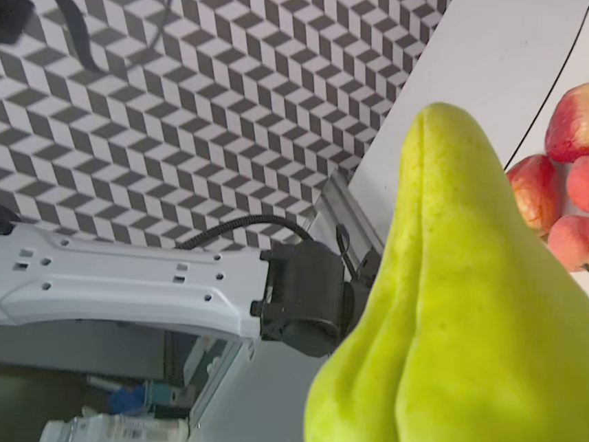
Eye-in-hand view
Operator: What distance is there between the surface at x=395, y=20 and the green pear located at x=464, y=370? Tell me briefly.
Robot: Around 664 mm, point to point.
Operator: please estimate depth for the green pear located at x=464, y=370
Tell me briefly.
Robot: It's roughly 64 mm from the lens.
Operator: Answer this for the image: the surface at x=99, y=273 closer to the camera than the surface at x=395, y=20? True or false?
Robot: True
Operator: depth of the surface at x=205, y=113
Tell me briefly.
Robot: The surface at x=205, y=113 sits about 671 mm away.
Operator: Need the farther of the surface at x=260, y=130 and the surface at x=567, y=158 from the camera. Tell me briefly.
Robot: Looks like the surface at x=260, y=130.
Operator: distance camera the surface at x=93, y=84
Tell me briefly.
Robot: The surface at x=93, y=84 sits about 631 mm away.
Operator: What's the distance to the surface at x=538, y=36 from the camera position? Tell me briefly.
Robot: I'd say 398 mm.
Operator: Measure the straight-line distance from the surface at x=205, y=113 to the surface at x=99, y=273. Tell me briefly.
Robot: It's about 307 mm.
